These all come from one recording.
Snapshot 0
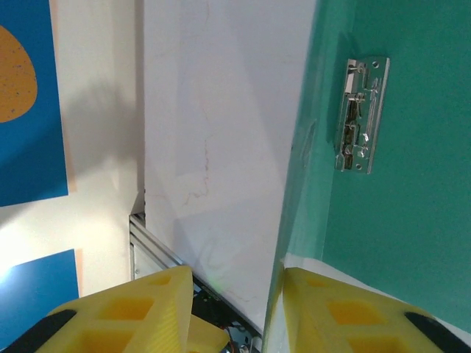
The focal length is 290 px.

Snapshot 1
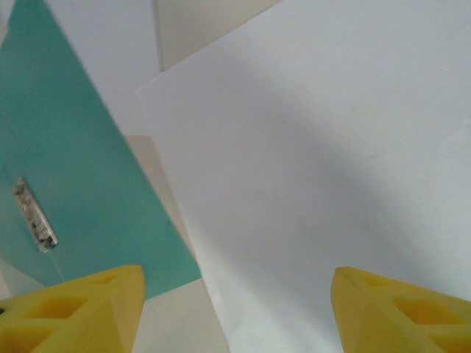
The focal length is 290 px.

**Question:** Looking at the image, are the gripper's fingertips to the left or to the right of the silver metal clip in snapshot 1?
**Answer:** right

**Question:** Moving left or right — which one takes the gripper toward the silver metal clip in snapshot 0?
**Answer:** right

